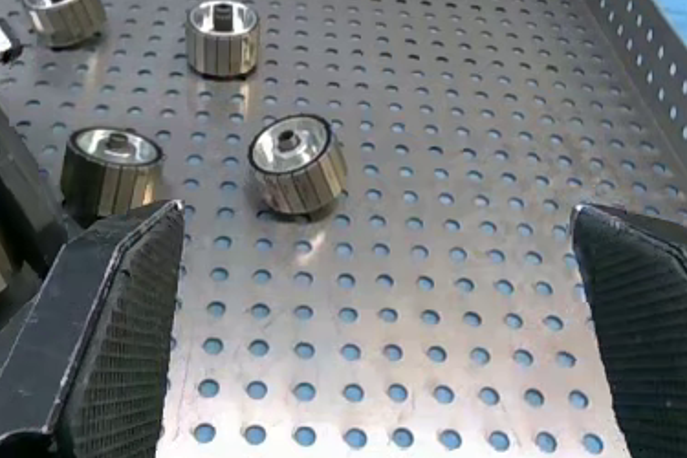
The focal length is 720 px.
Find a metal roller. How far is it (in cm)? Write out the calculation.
Pixel: (295, 154)
Edge pixels: (282, 120), (313, 211)
Size in pixels = √((313 - 282)² + (211 - 120)²) = 96 px
Physical size ≈ 3.8 cm
Depth = focal length × physical size / size in pixels = 720 × 3.8 / 96 = 28.5 cm
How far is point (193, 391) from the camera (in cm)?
22.1
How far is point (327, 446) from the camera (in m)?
0.21
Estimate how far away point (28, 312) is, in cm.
7.1
